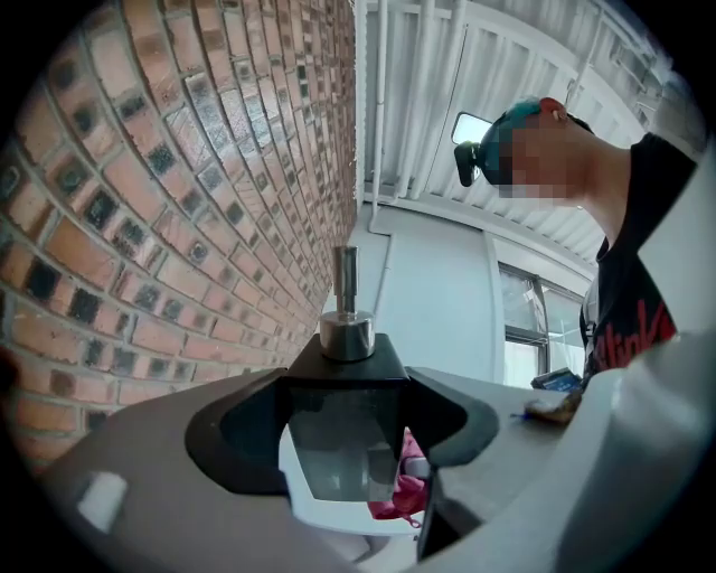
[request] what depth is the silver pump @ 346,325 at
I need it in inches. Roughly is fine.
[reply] Roughly 4 in.
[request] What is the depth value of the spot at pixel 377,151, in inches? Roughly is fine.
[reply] I'd say 39 in.
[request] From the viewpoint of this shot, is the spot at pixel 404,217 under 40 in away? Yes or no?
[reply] no
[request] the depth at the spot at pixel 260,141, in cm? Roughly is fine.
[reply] Depth: 31 cm.
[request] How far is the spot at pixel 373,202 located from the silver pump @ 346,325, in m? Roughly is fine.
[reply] Around 1.53 m, point to point.
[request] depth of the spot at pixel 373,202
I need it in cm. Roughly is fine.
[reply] 142 cm or so.
